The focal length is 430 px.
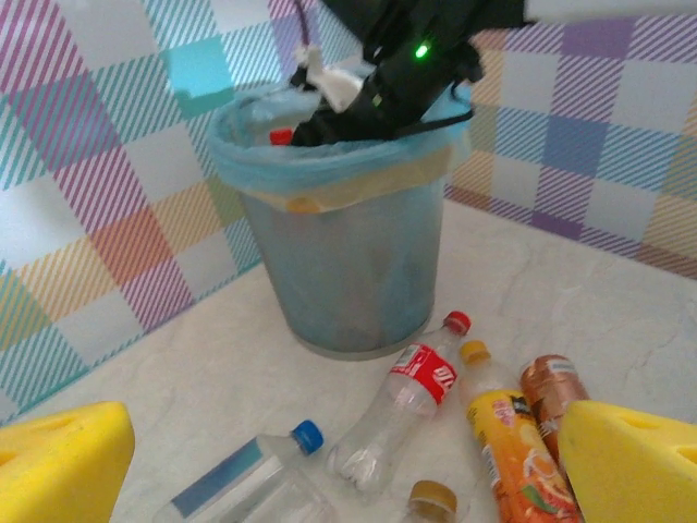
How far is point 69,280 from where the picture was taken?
0.545 m

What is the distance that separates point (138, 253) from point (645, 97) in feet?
2.389

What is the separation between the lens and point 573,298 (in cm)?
57.8

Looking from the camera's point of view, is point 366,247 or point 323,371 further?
point 323,371

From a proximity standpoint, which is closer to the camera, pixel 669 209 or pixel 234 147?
pixel 234 147

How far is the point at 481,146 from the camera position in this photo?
2.590 ft

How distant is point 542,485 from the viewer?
34.0 centimetres

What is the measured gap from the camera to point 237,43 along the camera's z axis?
58.9cm

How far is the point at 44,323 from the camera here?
1.779 feet

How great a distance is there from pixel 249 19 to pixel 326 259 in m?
0.389

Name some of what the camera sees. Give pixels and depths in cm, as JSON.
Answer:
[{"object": "blue-capped bottle", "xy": [251, 479], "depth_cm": 38.8}, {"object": "red-capped bottle", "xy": [408, 398], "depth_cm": 43.1}, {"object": "orange bottle", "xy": [512, 447], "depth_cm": 36.9}, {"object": "brown bottle", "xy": [550, 387], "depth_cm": 41.2}]

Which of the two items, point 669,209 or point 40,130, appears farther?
point 669,209

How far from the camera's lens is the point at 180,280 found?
26.04 inches

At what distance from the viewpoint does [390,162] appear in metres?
0.346

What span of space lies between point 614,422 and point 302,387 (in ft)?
1.534

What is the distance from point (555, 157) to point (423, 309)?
37.8cm

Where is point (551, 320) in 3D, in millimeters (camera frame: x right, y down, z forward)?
(271, 75, 551)

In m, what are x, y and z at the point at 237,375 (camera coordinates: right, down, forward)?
(-0.133, 0.144, 0.546)
